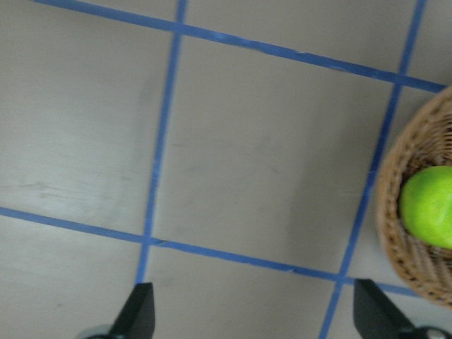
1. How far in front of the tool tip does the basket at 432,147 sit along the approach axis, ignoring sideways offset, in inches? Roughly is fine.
8 inches
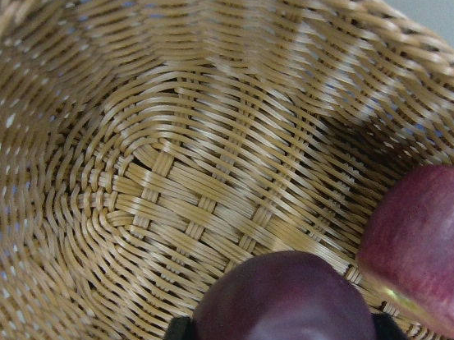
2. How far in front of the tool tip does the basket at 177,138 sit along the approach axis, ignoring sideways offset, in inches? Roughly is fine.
2 inches
